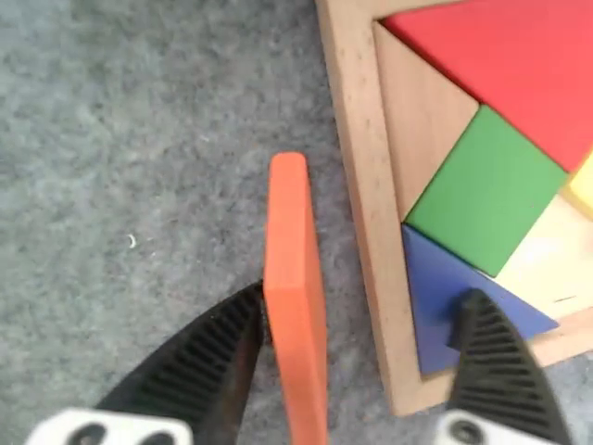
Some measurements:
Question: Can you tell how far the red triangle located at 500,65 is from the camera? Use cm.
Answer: 10.8 cm.

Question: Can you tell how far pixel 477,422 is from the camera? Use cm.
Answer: 7.3 cm.

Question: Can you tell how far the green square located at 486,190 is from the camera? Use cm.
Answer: 11.8 cm.

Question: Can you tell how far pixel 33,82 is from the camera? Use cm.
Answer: 8.9 cm.

